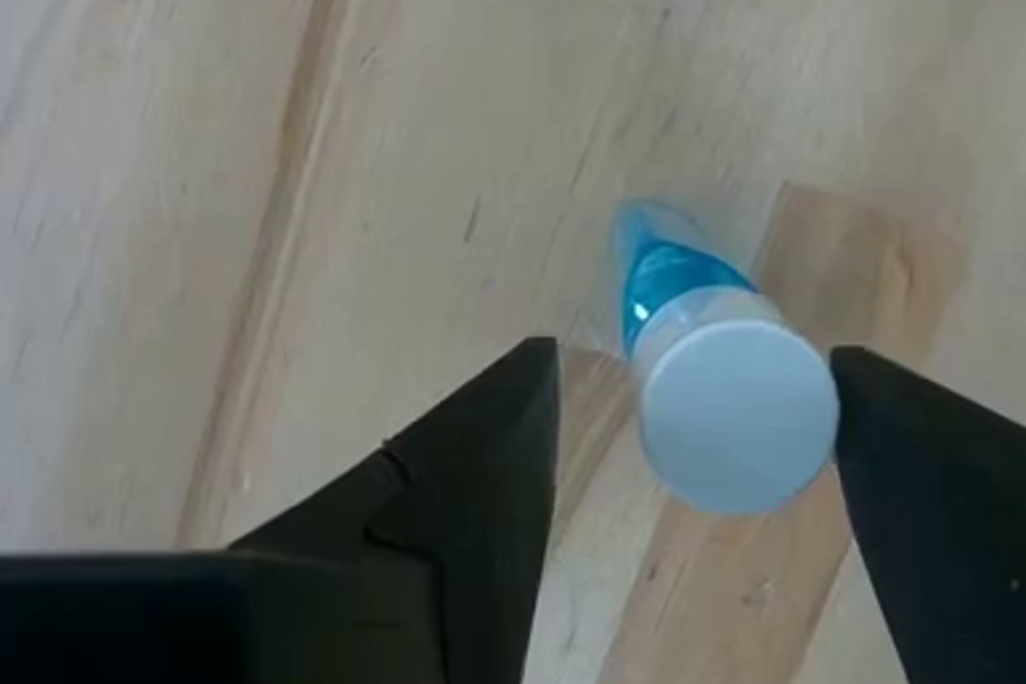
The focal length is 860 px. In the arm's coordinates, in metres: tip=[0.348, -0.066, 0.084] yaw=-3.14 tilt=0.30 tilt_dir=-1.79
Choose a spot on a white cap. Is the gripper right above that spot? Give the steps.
White cap: pixel (735, 380)
Spot straight below the gripper: (696, 379)
Gap right in the picture ≈ 0.001 m
Gap up in the picture ≈ 0.004 m
Picture right, in the arm's axes = (cos(yaw), sin(yaw)) = (cos(-3.14), sin(-3.14)) = (-1.000, -0.002)
Picture up, in the arm's axes = (-sin(yaw), cos(yaw)) = (0.002, -1.000)
Move = gap right × picture right + gap up × picture up = 0.001 × (-1.000, -0.002) + 0.004 × (0.002, -1.000) = (-0.001, -0.004) m
New position = tip + move = (0.348, -0.066) + (-0.001, -0.004) = (0.347, -0.070) m
Distance to move = √((-0.001)² + (-0.004)²) = 0.004 m
Lined up (within 0.02 m)? 0.004 < 0.02, so yes
